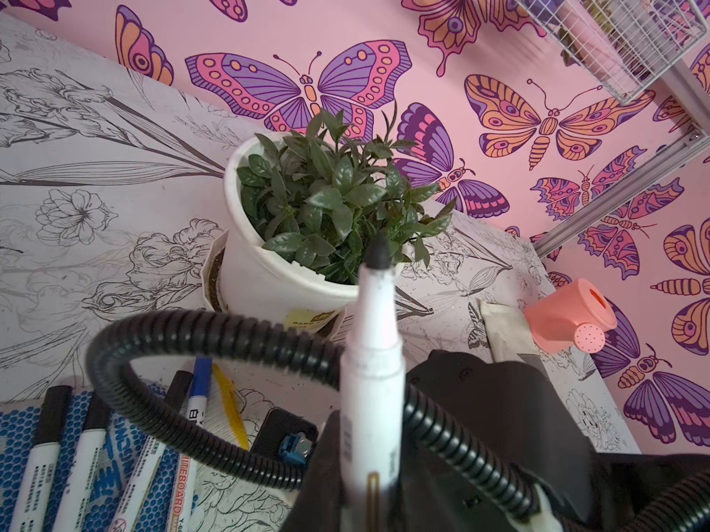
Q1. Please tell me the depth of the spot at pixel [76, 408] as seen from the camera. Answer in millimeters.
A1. 224 millimeters

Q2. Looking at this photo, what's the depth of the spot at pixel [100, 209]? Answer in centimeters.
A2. 30.9 centimeters

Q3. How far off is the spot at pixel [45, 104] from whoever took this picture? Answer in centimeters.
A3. 33.8 centimeters

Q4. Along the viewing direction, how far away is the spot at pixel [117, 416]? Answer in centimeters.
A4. 23.0 centimeters

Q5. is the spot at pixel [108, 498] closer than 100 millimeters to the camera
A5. no

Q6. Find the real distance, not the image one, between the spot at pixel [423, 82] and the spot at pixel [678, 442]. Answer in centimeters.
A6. 77.2 centimeters

